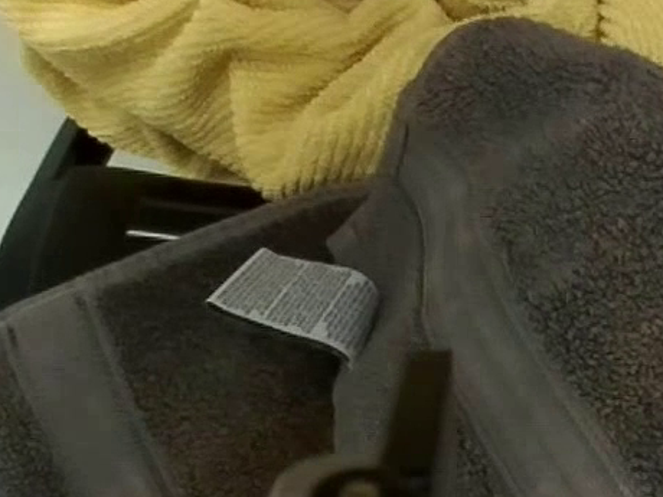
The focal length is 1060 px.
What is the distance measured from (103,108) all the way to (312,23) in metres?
0.14

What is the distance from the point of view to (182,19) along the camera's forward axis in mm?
493

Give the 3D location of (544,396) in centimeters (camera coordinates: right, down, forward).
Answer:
(7.3, 5.2, 35.9)

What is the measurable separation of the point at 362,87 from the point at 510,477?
0.572 feet

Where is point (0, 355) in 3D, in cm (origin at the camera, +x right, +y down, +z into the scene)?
(-13.2, 4.4, 47.2)

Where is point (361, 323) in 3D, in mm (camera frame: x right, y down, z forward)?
(12, 30, 429)

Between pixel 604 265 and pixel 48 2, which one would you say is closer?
pixel 604 265

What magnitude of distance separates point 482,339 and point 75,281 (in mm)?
193

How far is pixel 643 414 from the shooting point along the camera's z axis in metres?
0.34

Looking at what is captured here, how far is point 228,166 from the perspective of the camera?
0.56 metres

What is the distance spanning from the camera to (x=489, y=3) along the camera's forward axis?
468 millimetres

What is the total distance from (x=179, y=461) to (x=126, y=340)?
5.8 centimetres

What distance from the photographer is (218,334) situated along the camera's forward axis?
18.62 inches

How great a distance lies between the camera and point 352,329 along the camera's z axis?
1.395 feet

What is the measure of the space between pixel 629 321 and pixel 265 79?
0.738ft

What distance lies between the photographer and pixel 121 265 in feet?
1.59

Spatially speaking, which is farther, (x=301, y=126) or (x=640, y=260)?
(x=301, y=126)

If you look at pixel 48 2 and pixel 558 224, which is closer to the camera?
pixel 558 224

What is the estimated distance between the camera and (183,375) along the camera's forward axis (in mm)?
468

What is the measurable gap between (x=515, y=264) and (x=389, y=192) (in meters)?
0.09

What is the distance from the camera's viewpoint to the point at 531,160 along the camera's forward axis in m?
0.38
